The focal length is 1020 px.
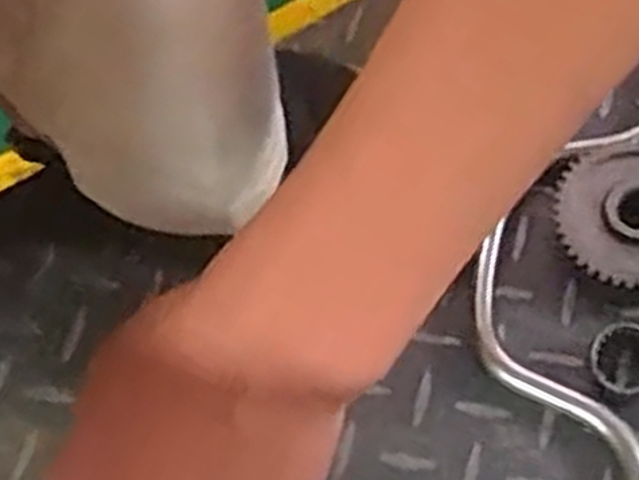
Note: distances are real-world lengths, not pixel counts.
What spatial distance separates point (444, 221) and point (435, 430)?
0.642ft

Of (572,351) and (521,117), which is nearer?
(521,117)

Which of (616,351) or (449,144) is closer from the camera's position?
(449,144)

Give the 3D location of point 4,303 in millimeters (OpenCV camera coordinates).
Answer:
(-146, 29, 493)

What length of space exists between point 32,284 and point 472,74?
0.978 ft

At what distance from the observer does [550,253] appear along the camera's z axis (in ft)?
1.514

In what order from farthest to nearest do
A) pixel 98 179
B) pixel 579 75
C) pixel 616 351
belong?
pixel 616 351 → pixel 98 179 → pixel 579 75

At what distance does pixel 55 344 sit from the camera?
481mm

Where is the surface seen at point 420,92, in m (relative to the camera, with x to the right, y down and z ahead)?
(0.026, -0.039, 0.264)

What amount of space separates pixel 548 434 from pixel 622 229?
0.095 meters

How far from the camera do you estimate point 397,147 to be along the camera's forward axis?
0.266m

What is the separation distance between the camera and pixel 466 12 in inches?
10.03

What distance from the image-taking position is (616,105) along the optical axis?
0.490 meters

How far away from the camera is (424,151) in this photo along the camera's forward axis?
0.266 m

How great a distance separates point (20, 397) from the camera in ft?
1.557

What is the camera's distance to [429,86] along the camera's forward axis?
10.37 inches

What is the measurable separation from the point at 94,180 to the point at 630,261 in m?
0.224

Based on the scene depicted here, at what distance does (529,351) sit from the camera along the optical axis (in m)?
0.442

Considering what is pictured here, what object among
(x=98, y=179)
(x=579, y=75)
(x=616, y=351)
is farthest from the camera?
(x=616, y=351)

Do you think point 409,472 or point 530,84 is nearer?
point 530,84

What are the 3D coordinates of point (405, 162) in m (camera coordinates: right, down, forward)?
(0.023, -0.021, 0.266)

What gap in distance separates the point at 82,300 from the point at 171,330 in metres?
0.216

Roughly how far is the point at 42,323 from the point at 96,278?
31mm
